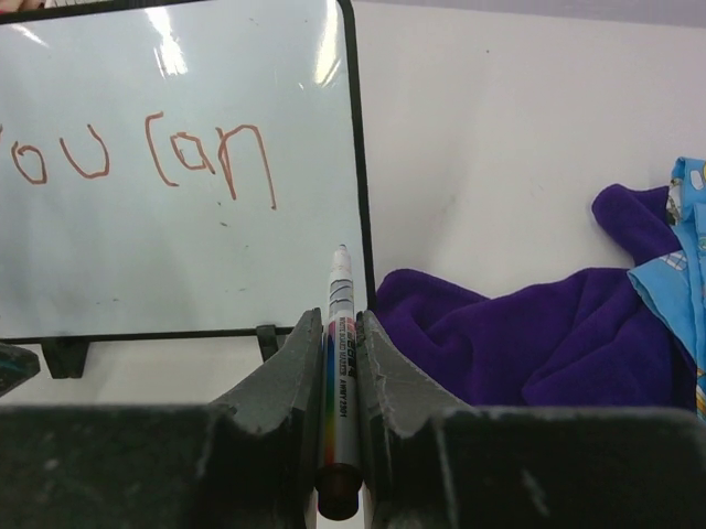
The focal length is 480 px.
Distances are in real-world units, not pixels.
measured distance pixel (437, 27) to pixel (498, 166): 23 cm
depth to pixel (269, 400): 8 cm
est. distance pixel (691, 83) to pixel (261, 320): 48 cm
shallower of pixel (323, 116) and pixel (691, 83): Pixel (323, 116)
farther target (pixel (437, 27), pixel (261, 320)): Pixel (437, 27)
pixel (498, 166) depth estimate: 43 cm
pixel (614, 401) distance to camera: 27 cm
